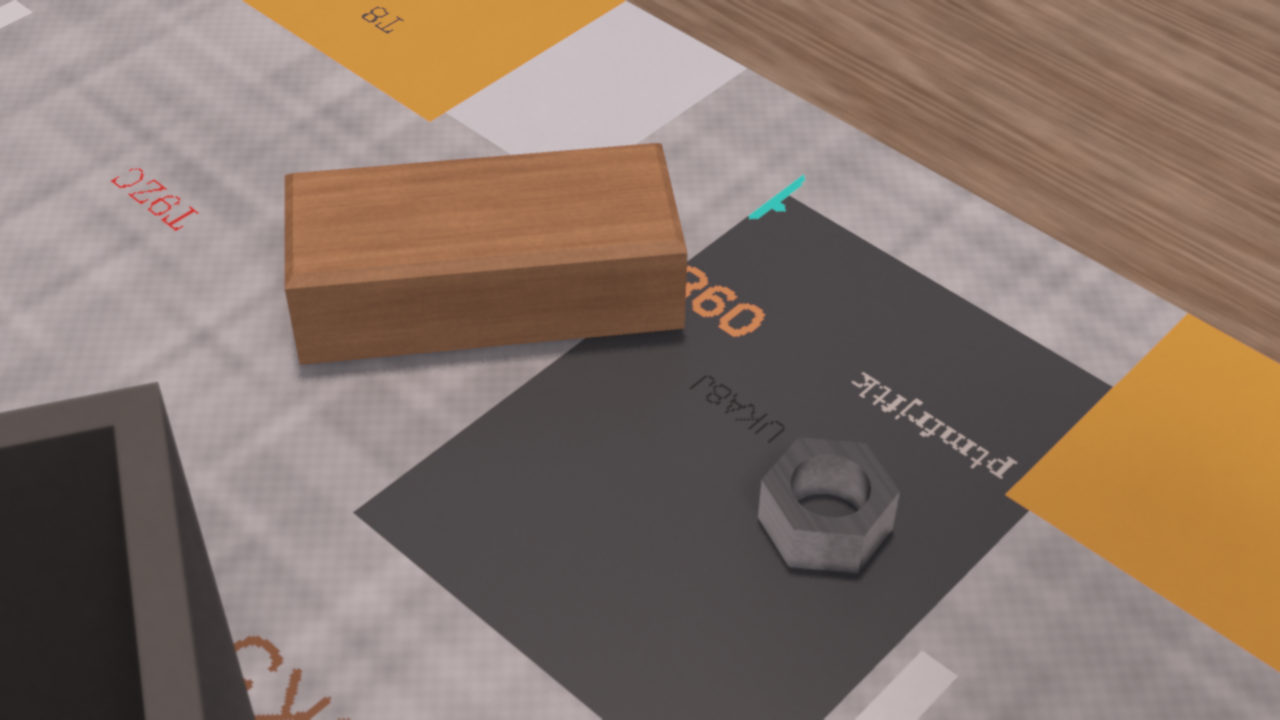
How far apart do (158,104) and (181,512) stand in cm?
16.6

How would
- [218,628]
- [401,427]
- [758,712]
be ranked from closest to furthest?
[218,628] → [758,712] → [401,427]

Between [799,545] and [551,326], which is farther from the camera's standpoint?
[551,326]

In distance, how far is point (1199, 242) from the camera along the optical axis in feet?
5.437

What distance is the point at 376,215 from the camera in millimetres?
250

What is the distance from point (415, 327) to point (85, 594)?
9.4 cm

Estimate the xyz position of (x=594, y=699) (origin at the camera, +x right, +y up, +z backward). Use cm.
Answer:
(-0.6, -4.3, -21.6)

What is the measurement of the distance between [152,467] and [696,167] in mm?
157

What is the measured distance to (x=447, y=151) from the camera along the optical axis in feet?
0.947

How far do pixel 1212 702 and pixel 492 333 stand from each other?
0.112m

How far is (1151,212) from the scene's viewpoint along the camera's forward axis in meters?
1.686

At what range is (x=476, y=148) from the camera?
28.9 centimetres

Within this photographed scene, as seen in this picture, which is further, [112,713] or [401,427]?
[401,427]

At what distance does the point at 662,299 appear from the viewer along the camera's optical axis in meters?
0.253

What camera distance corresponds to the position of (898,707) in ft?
0.706

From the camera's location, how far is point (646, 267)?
248 mm

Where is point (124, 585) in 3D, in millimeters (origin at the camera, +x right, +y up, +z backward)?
(-49, -21, -163)
